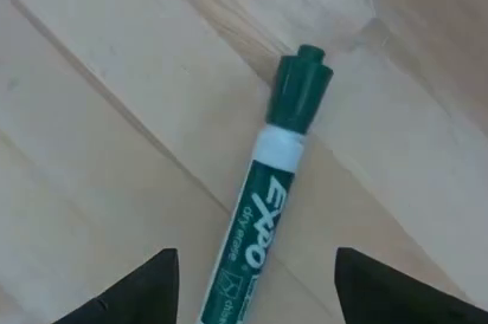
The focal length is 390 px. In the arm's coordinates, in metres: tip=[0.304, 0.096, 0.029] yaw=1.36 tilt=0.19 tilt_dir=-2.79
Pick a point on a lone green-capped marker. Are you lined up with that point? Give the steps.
Lone green-capped marker: at (261, 246)
Spot straight below the gripper: (258, 230)
Gap right in the picture: about 0.001 m
Gap up in the picture: about -0.006 m
Picture right, in the arm's axes = (cos(yaw), sin(yaw)) = (cos(1.36), sin(1.36)) = (0.209, 0.978)
Picture up, in the arm's axes = (-sin(yaw), cos(yaw)) = (-0.978, 0.209)
Move = gap right * picture right + gap up * picture up = 0.001 * (0.209, 0.978) + (-0.006) * (-0.978, 0.209) = (0.006, 0.000) m
Goal = tip + move = (0.304, 0.096) + (0.006, 0.000) = (0.310, 0.096) m
Distance to move = sqrt(0.006^2 + 0.000^2) = 0.006 m
Lined up (within 0.02 m)? 0.006 < 0.02, so yes
